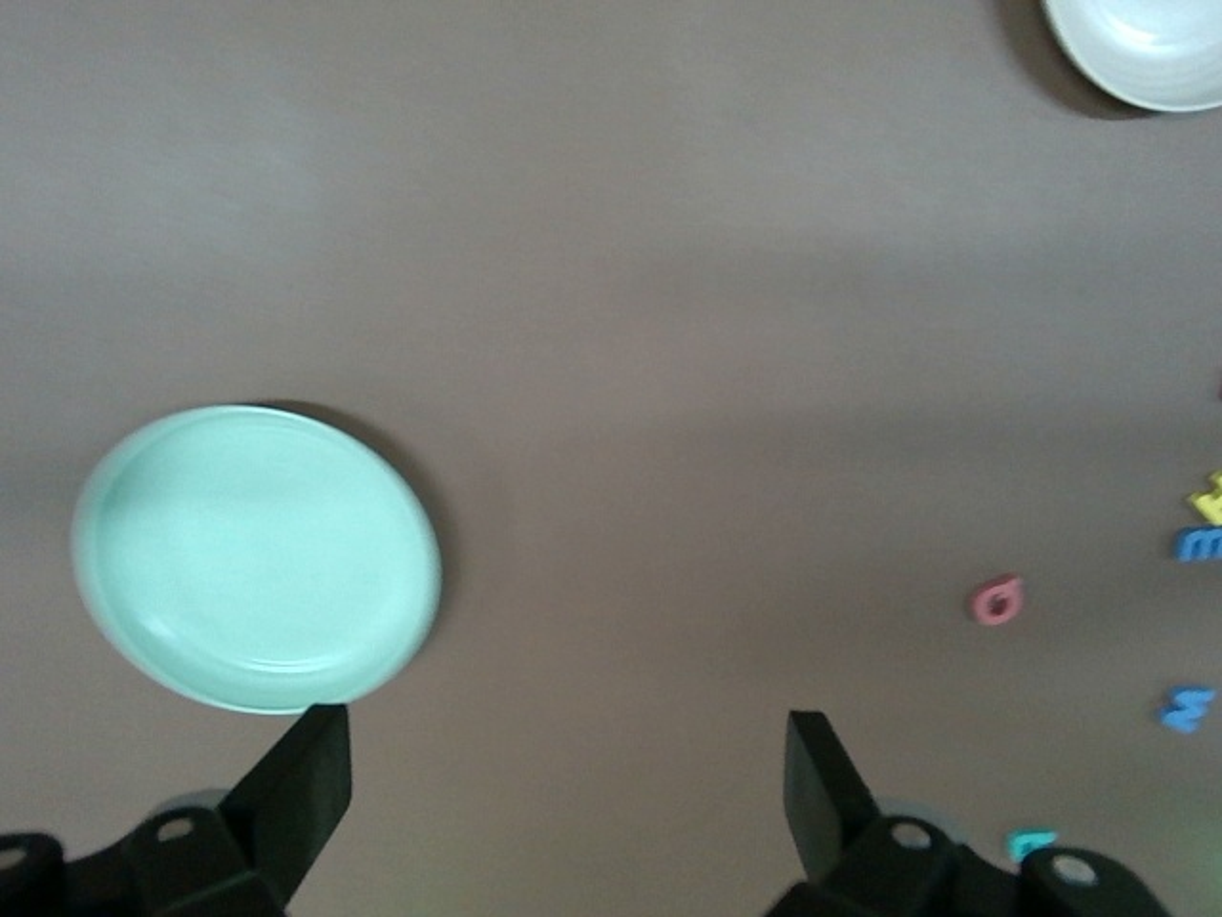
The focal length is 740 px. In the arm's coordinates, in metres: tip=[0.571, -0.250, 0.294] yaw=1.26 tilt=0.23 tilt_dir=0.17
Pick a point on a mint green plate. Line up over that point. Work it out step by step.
Mint green plate: at (256, 558)
Going straight down, the gripper lands at: (546, 429)
Gap right in the image ≈ -0.182 m
Gap up in the image ≈ -0.073 m
Image right, in the arm's axes = (cos(yaw), sin(yaw)) = (cos(1.26), sin(1.26)) = (0.306, 0.952)
Image up, in the arm's axes = (-sin(yaw), cos(yaw)) = (-0.952, 0.306)
Move = gap right × image right + gap up × image up = -0.182 × (0.306, 0.952) + (-0.073) × (-0.952, 0.306) = (0.014, -0.196) m
Target = tip + move = (0.571, -0.250) + (0.014, -0.196) = (0.585, -0.446) m
Length of the move = √(0.014² + (-0.196)²) = 0.196 m
Already lined up (within 0.02 m)? 0.196 ≥ 0.02, so no
